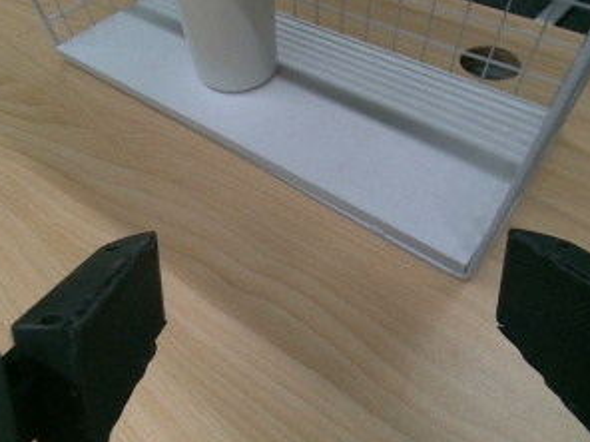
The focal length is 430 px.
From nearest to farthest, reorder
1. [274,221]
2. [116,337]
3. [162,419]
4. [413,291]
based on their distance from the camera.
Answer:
[116,337], [162,419], [413,291], [274,221]

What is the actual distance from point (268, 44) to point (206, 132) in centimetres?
7.7

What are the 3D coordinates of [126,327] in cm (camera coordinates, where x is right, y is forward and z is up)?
(-3.0, 7.7, -1.9)

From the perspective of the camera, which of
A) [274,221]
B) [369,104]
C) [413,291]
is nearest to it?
[413,291]

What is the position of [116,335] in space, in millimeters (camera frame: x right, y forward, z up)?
(-30, 74, -20)

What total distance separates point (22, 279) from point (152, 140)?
132 mm

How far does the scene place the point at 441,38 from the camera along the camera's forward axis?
0.392 metres

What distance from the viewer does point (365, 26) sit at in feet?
1.336

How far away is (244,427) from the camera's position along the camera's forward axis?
8.32 inches

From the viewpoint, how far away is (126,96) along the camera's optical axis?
0.365 meters

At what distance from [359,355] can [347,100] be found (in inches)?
7.31

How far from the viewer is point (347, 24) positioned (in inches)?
16.22

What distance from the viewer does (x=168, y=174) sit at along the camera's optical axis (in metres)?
0.310

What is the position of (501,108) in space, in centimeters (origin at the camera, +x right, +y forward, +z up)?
(14.7, 30.7, 8.0)

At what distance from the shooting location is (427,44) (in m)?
0.385

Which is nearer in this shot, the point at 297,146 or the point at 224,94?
the point at 297,146

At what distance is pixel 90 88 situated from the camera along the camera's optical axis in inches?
14.69

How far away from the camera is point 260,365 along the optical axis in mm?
228

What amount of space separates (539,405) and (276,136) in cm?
22.0

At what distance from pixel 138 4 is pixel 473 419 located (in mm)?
450

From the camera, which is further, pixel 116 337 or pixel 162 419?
pixel 162 419

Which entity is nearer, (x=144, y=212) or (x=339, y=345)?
(x=339, y=345)

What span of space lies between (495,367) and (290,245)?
13.1 centimetres
